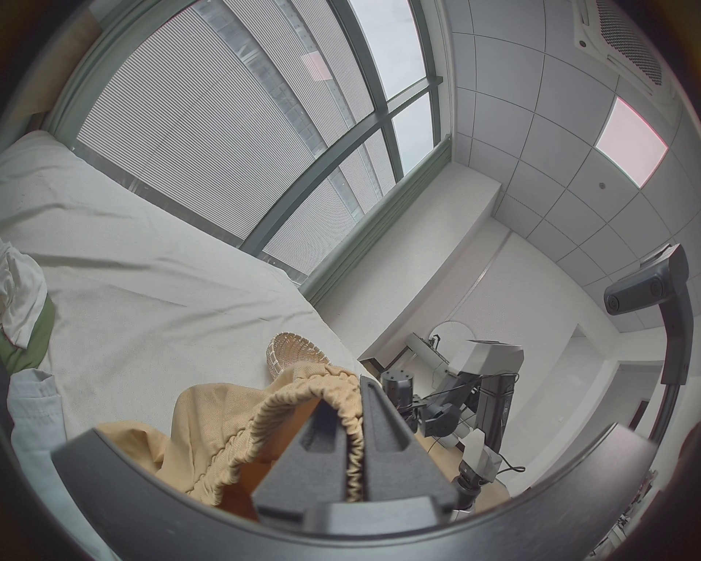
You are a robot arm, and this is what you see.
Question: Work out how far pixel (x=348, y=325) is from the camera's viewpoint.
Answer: 2.07 m

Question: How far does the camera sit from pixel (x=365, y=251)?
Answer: 2.17 m

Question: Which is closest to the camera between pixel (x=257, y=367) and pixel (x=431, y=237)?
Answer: pixel (x=257, y=367)

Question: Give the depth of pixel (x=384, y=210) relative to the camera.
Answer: 1.93 m

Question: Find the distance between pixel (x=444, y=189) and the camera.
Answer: 2.14 m

